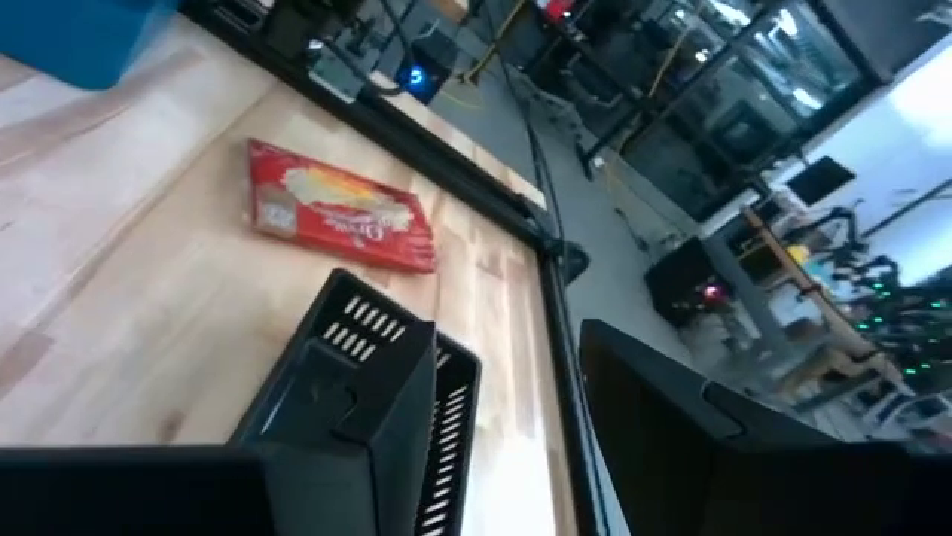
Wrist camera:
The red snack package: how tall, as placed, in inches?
0.8in

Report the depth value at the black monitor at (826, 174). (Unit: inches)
138.9in

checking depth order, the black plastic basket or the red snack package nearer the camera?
The black plastic basket

